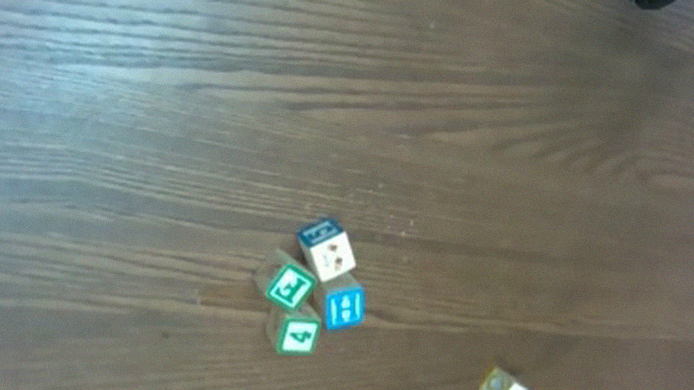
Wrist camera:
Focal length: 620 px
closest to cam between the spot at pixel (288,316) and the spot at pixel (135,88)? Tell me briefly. The spot at pixel (135,88), by the look of it.
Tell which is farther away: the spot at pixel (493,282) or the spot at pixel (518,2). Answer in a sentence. My answer is the spot at pixel (493,282).
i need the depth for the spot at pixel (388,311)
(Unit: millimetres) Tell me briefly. Roughly 523 millimetres from the viewpoint.
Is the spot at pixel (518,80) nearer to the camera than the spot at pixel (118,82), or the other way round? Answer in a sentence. That's the spot at pixel (118,82).
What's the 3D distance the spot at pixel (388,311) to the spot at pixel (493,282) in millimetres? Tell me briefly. Around 105 millimetres, point to point.
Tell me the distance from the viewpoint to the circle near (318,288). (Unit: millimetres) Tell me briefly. Maybe 470 millimetres.
